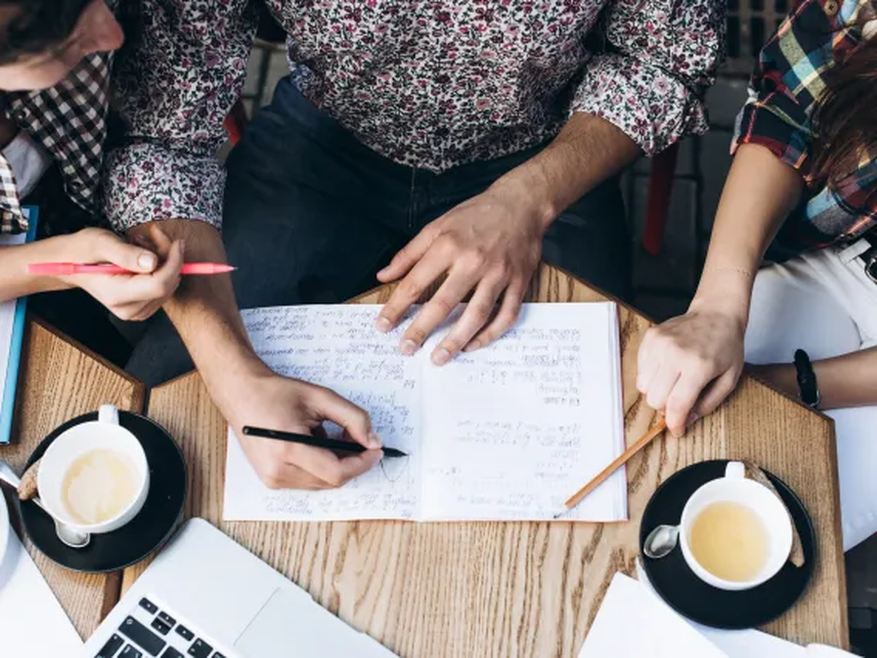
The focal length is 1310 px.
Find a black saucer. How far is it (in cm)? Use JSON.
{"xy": [707, 595], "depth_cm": 102.8}
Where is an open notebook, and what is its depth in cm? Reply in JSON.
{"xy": [453, 417], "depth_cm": 110.7}
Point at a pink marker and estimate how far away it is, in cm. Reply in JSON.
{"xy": [116, 269], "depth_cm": 110.1}
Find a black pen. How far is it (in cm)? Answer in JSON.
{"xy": [318, 442], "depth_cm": 106.3}
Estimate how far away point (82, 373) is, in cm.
112.8
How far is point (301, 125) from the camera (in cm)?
144.9
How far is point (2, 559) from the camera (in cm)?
104.8
